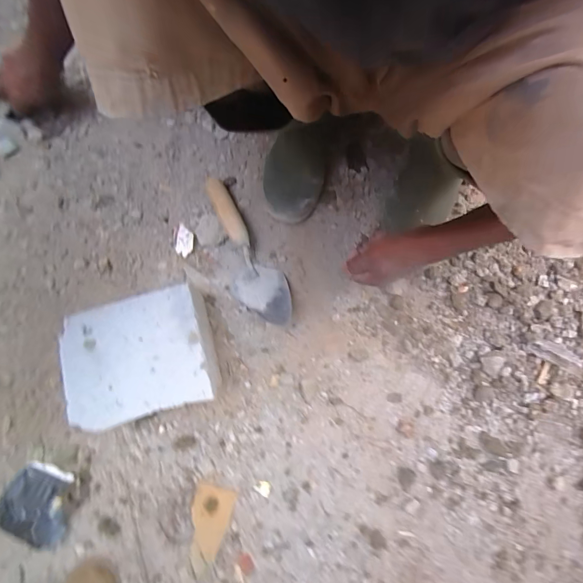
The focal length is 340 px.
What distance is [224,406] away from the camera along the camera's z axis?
51.4cm

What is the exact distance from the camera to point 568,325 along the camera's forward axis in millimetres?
528

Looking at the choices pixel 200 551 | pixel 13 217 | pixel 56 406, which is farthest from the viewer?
pixel 13 217

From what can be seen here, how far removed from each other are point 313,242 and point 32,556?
0.604 metres

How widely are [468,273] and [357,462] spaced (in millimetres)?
346

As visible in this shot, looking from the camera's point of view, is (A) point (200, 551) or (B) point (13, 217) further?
(B) point (13, 217)

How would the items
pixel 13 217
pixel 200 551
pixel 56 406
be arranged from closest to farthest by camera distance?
pixel 200 551, pixel 56 406, pixel 13 217

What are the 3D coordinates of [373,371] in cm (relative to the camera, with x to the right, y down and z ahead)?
(12.8, 12.5, 53.6)

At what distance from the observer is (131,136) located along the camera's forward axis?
618 millimetres

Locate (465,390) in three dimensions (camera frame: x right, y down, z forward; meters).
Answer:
(0.265, 0.151, 0.523)

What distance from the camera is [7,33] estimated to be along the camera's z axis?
632 millimetres

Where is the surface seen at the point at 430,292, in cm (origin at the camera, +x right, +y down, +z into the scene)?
(22.9, 0.2, 56.8)

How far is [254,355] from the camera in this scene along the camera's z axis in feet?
1.789

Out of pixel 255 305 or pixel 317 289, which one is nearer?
pixel 255 305

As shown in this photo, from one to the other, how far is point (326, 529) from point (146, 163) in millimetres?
653

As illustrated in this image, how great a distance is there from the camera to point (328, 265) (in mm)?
576

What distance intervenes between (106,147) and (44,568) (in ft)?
2.148

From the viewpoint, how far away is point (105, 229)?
60.2 cm

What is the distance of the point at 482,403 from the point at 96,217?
703 mm

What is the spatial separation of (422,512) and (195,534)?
1.036ft

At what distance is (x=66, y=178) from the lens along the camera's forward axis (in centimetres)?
60.5

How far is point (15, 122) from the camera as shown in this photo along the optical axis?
585 mm

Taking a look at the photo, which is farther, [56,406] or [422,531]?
[56,406]
